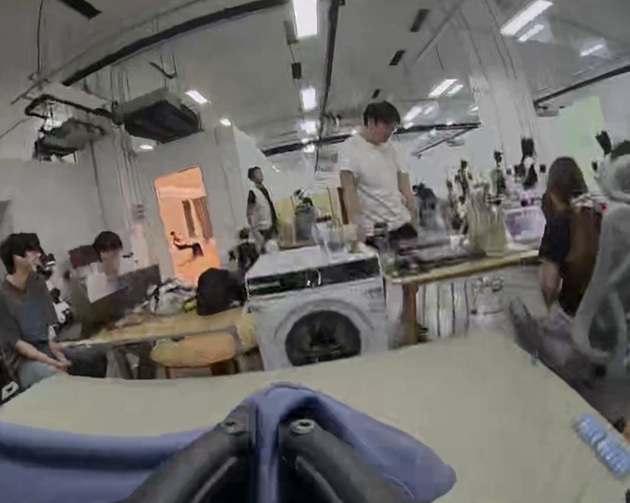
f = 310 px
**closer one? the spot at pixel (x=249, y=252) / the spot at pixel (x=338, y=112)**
The spot at pixel (x=249, y=252)

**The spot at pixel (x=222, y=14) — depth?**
Around 2.90 m

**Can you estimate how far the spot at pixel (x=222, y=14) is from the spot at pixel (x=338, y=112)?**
Around 5.49 m

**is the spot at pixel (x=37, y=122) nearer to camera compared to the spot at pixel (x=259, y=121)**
Yes

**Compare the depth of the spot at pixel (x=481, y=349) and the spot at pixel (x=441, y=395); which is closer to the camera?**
The spot at pixel (x=441, y=395)

